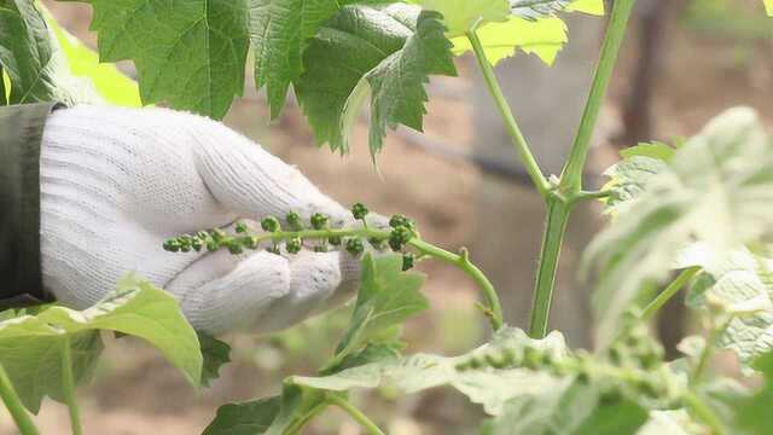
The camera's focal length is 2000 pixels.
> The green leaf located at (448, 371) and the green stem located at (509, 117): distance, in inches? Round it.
Estimated: 8 in.
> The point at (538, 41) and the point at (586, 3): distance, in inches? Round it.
Estimated: 2 in.
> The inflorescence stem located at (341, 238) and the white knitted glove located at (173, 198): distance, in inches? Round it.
Estimated: 6 in.
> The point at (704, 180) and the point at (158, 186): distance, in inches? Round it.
Estimated: 16 in.
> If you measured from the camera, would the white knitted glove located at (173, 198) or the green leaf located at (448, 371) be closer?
The green leaf is closest.
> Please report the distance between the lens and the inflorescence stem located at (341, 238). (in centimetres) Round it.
86 cm.
